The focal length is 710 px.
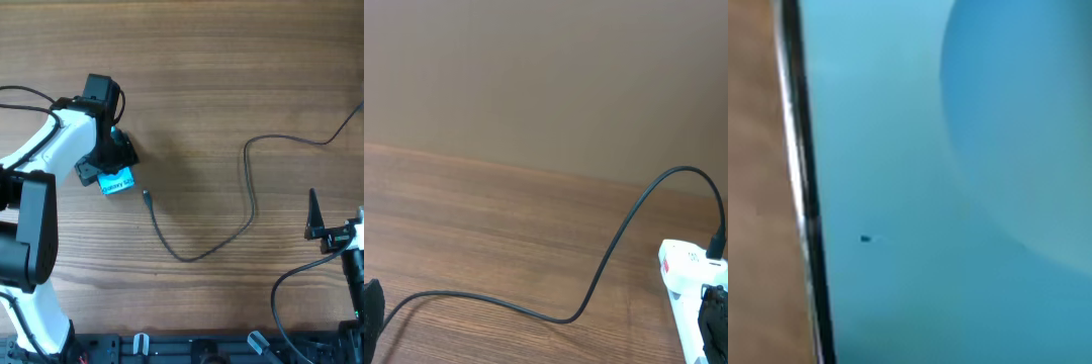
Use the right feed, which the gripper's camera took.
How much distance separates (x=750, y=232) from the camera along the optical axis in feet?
0.30

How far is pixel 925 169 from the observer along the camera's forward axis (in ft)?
0.25

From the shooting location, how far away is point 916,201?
0.08 m

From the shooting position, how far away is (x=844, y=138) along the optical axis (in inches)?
3.05

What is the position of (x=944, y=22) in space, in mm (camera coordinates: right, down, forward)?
(4, -15, 70)

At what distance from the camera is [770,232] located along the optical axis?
9.1 centimetres

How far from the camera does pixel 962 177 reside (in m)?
0.08

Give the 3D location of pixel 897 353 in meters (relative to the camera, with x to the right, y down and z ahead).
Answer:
(-0.001, 0.020, 0.086)

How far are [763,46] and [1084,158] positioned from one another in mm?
36

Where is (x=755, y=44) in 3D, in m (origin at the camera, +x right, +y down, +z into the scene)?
(-0.015, -0.014, 0.082)

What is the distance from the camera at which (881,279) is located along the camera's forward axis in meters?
0.08

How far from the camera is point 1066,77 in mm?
69

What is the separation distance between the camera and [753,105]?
3.34 inches
